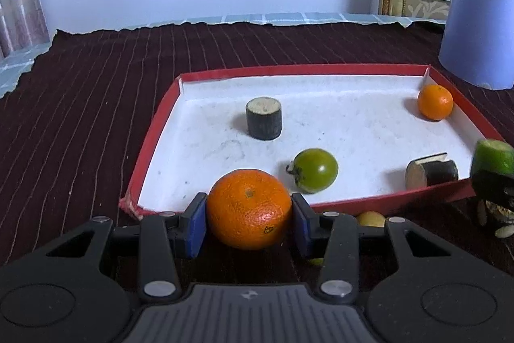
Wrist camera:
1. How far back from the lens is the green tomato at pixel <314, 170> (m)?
Depth: 0.211 m.
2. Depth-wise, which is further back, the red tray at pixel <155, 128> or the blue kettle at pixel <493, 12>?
The blue kettle lies farther out.
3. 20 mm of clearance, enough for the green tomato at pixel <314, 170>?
no
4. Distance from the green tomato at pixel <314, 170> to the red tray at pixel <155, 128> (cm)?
approx 14.1 cm
